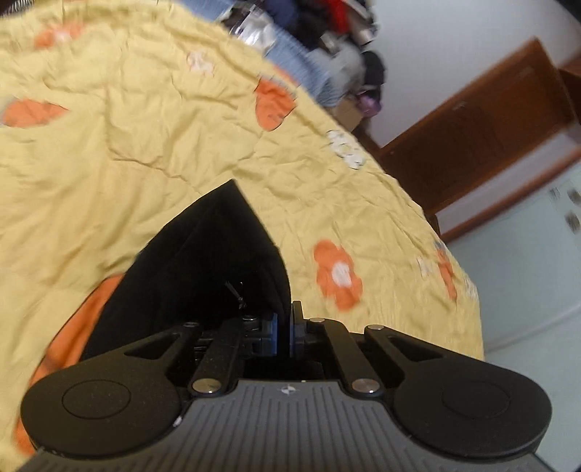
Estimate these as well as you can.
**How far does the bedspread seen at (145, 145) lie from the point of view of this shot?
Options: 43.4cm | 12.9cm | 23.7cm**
23.7cm

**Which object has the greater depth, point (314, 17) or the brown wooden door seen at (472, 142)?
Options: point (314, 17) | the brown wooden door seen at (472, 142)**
the brown wooden door seen at (472, 142)

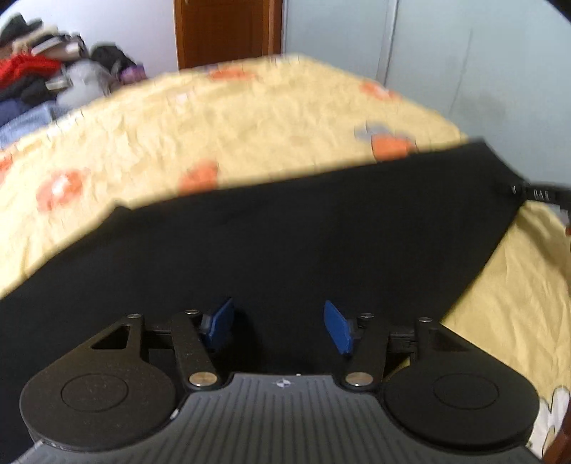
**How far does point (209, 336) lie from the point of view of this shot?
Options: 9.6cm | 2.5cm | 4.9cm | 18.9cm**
9.6cm

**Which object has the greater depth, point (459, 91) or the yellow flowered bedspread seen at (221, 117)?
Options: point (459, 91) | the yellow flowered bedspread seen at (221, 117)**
point (459, 91)

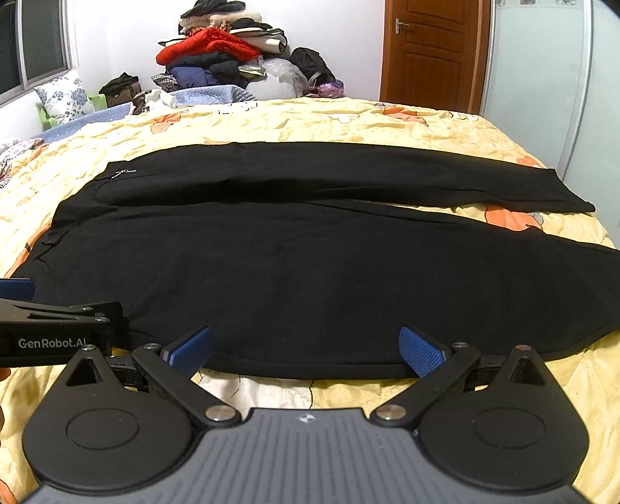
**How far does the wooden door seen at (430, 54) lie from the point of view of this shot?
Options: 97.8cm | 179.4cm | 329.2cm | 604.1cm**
179.4cm

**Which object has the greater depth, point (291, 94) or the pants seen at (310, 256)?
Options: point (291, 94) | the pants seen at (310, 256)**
point (291, 94)

